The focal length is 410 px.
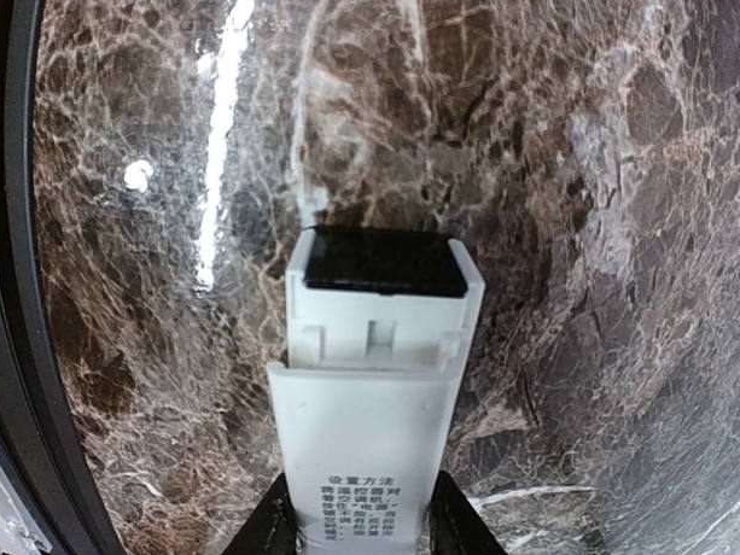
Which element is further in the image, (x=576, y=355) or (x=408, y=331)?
(x=576, y=355)

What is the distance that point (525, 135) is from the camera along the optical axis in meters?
0.07

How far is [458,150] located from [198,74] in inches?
1.95

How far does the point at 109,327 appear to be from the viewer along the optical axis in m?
0.09

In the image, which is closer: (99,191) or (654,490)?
(99,191)

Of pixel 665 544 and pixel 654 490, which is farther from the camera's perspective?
pixel 665 544

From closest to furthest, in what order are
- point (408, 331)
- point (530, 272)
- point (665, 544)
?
point (408, 331) < point (530, 272) < point (665, 544)

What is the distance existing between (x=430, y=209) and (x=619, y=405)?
0.277 ft

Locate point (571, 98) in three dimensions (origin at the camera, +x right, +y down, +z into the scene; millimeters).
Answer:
(38, -34, 67)

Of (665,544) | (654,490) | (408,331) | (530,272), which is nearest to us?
(408,331)

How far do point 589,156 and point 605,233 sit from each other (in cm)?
1.8

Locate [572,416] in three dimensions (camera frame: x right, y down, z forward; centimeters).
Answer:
(5.8, 3.9, 10.3)

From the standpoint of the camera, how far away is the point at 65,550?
157mm

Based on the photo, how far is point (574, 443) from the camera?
0.357 ft

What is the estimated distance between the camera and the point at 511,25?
0.06 metres

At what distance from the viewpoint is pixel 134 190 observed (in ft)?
0.24

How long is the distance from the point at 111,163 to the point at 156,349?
0.04 metres

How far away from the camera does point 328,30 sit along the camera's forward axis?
0.204ft

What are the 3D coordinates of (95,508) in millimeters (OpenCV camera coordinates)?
(-115, 97, 129)

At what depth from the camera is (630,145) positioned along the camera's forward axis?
7.1cm

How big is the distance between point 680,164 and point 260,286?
9.6 centimetres

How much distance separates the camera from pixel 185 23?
6.0cm

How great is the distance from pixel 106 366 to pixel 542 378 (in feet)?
0.37
